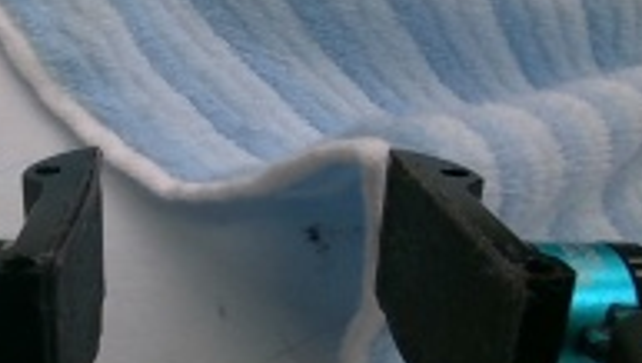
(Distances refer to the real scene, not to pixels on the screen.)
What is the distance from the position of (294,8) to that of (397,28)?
24mm

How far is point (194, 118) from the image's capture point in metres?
0.153

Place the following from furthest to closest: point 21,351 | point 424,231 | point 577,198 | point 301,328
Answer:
point 577,198, point 301,328, point 424,231, point 21,351

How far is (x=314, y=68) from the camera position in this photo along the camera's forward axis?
163mm

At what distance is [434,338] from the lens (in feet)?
0.289

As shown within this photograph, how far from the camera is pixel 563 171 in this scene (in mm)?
154

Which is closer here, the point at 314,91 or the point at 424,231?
the point at 424,231

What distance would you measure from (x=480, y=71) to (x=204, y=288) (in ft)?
0.272

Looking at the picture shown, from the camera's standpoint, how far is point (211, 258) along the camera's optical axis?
0.459ft

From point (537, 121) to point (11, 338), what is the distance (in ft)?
0.394

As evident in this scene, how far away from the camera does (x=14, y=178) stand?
0.442 feet

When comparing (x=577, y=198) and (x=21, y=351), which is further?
(x=577, y=198)

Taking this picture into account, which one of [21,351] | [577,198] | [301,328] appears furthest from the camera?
[577,198]

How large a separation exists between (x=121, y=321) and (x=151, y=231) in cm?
2.0

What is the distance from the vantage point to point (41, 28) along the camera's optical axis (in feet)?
0.510

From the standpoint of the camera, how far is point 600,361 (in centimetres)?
8.1

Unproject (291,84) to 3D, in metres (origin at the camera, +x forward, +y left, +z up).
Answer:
(0.161, 0.007, 0.021)

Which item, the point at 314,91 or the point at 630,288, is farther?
the point at 314,91

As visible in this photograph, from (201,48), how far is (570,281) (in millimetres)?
108

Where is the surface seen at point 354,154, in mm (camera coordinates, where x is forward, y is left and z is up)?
(118, -5, 4)

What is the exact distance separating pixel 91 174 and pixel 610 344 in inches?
2.36

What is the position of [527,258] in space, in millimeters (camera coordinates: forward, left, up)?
(78, -20, -8)

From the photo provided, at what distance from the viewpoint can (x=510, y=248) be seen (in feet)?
0.263
